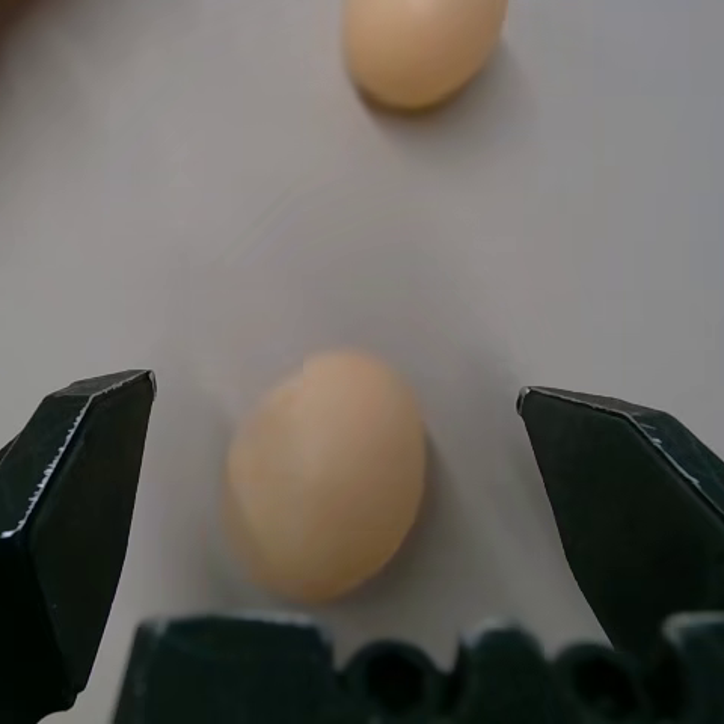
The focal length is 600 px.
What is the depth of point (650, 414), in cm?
7.3
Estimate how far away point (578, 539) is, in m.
0.083
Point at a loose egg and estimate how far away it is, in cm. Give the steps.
Location: (326, 472)
Endpoints: (253, 409), (400, 546)
Size in pixels = √((400 - 253)² + (546 - 409)²) = 201 px
True size ≈ 3.7 cm
Depth = focal length · true size / size in pixels = 600 · 3.7 / 201 = 11.0 cm
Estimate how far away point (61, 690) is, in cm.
6.4
